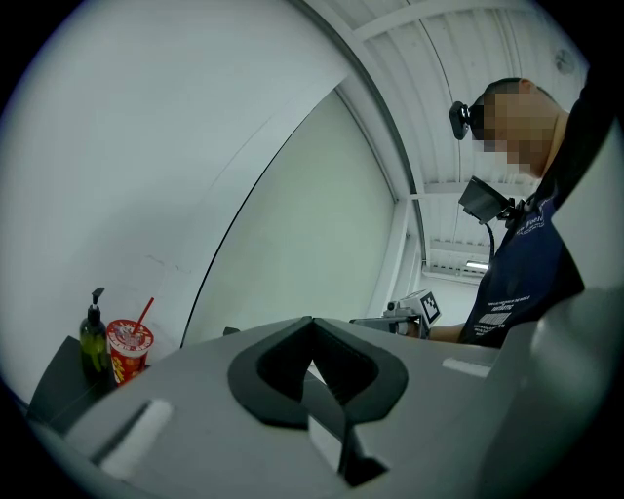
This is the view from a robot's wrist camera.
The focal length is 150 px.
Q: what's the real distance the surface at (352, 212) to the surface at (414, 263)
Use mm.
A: 2756 millimeters
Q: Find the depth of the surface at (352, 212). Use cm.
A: 101.9 centimeters
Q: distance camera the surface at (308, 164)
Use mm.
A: 695 millimeters
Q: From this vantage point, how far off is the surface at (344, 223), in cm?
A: 96.6 centimeters
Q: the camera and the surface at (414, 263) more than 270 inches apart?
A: no
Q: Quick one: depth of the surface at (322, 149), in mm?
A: 746 millimeters
